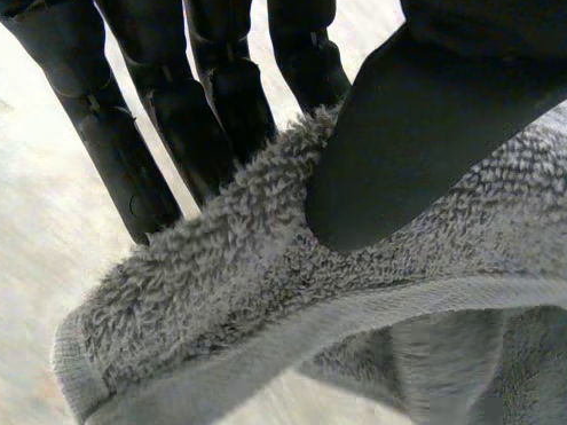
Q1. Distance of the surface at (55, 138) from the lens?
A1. around 64.6 centimeters

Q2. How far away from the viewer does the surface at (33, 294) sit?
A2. around 56.7 centimeters

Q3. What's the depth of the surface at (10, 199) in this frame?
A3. around 60.0 centimeters

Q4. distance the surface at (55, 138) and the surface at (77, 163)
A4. around 4.9 centimeters

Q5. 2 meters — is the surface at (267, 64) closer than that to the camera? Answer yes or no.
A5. yes

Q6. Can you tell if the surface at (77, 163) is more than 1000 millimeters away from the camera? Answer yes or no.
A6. no

